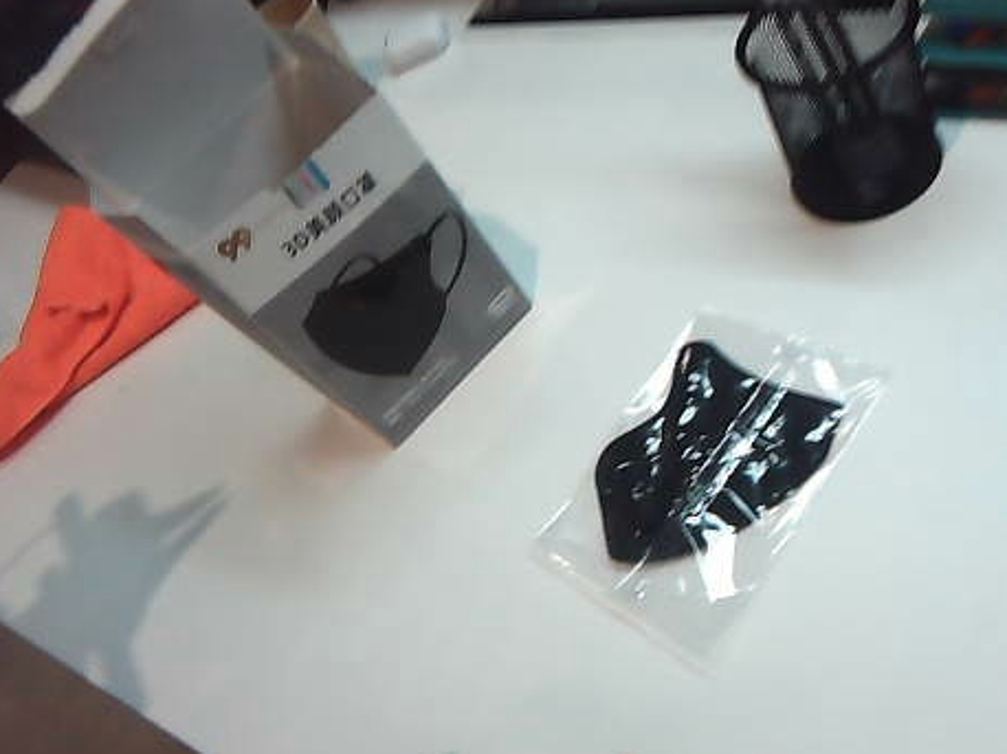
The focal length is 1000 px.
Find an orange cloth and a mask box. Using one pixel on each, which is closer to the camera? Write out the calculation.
Orange cloth: at (106, 297), depth ~ 77.7 cm
Mask box: at (238, 150), depth ~ 53.2 cm
Depths: 53.2 < 77.7
Answer: mask box
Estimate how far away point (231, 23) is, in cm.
50.2
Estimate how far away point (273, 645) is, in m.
0.530
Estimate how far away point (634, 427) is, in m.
0.517
